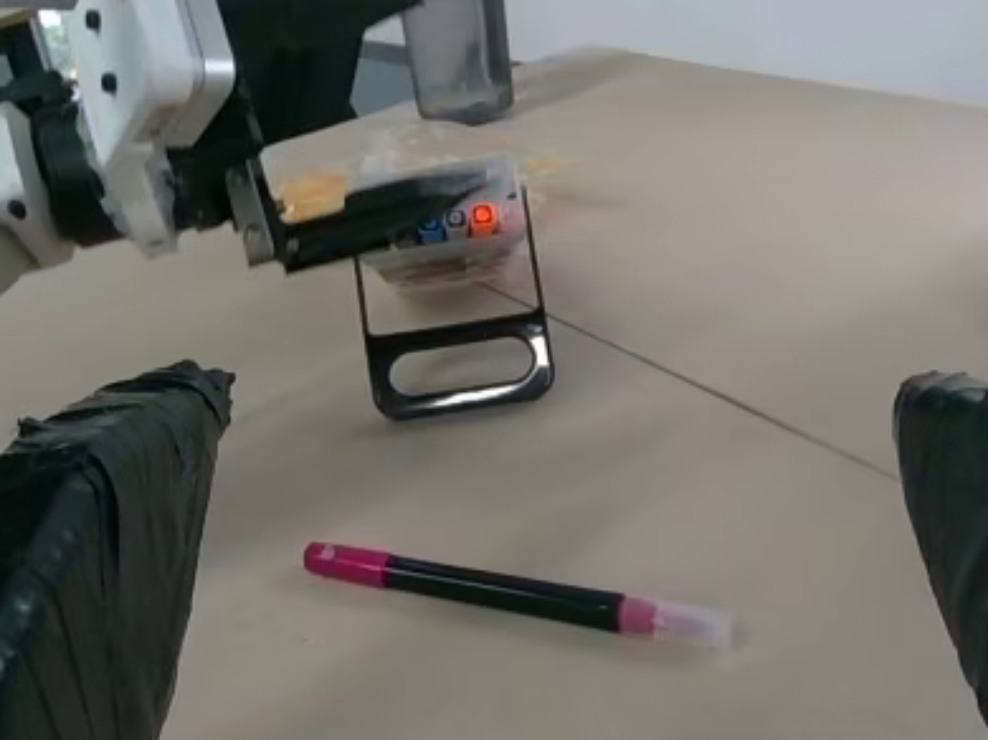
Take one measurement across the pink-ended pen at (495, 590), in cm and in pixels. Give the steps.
Real size ≈ 13.9 cm
Edges: (304, 556), (730, 633)
Apparent size = √((730 − 304)² + (633 − 556)²) = 433 px
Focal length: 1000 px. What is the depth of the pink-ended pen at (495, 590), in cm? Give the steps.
Distance from the camera = focal length × real size ÷ apparent size = 1000 × 13.9 ÷ 433 = 32.1 cm
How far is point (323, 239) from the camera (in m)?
0.36
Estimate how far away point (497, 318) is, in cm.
41.8
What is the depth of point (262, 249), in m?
0.34
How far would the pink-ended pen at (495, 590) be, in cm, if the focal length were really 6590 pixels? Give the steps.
Distance from the camera = focal length × real size ÷ apparent size = 6590 × 13.9 ÷ 433 = 211.5 cm
